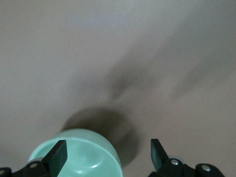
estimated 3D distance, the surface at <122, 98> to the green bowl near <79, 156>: 12.5 cm
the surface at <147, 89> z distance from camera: 21.2 cm
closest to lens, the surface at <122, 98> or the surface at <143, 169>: the surface at <122, 98>
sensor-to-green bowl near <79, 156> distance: 23.9 cm
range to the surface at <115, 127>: 23.2 cm
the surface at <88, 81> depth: 21.1 cm
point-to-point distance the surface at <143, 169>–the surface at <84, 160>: 10.7 cm
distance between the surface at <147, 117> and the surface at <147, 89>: 4.5 cm
